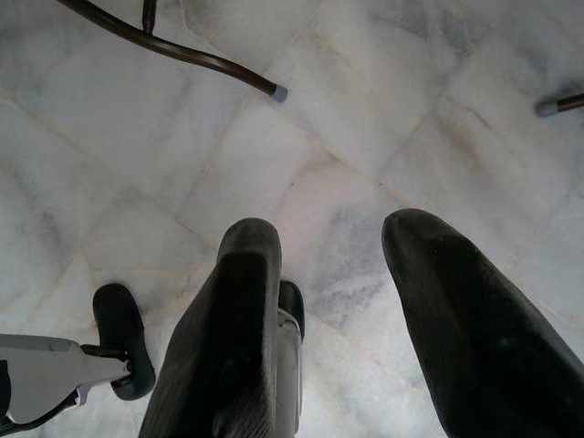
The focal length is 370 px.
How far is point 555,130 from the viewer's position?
2.083ft

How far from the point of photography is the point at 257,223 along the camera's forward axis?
3.95 inches

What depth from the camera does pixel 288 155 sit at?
25.39 inches

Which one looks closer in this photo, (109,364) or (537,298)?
(109,364)

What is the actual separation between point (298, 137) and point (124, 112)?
1.030ft

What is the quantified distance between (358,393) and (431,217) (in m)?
0.610

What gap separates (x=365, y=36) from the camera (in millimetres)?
649

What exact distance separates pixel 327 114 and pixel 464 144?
0.245 metres

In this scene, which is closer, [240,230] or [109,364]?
[240,230]

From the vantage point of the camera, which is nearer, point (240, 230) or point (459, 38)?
point (240, 230)

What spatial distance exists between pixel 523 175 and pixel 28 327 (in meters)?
0.899

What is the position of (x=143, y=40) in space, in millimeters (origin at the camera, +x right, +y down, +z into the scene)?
(-195, -229, 482)

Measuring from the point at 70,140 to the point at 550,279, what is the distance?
873 millimetres

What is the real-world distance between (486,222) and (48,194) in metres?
0.771

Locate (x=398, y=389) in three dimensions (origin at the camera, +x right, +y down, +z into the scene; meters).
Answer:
(0.179, 0.293, 0.620)

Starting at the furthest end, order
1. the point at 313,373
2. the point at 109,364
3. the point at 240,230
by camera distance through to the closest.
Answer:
the point at 313,373 > the point at 109,364 > the point at 240,230

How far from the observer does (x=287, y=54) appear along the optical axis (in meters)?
0.651

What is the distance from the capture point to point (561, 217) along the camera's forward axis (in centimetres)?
63.1

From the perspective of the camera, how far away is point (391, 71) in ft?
2.118

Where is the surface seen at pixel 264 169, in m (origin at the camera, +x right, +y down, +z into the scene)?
(-0.049, -0.080, 0.645)

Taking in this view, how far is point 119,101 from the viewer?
0.656 m

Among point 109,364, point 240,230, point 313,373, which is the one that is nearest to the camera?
point 240,230

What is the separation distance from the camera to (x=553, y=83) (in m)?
0.637
